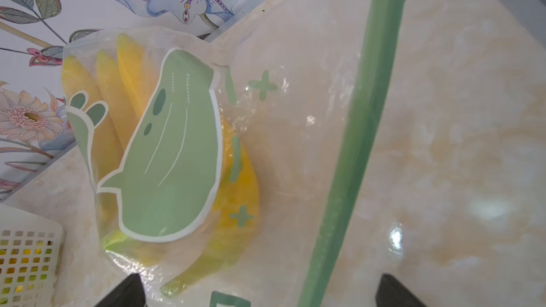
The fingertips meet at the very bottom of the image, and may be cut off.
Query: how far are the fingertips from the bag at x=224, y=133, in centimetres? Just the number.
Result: 6.2
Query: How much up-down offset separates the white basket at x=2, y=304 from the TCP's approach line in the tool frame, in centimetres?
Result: down by 20.2
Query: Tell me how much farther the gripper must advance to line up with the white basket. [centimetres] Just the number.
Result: 12.6
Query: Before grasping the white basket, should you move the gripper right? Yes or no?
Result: no
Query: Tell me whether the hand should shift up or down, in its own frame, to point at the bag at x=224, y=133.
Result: up
